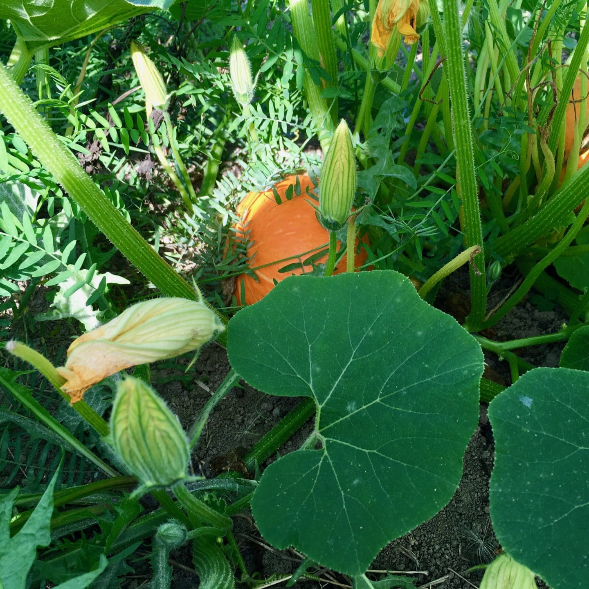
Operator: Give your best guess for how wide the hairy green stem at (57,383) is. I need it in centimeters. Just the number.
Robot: 0.9
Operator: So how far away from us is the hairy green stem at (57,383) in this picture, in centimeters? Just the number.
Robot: 58.3
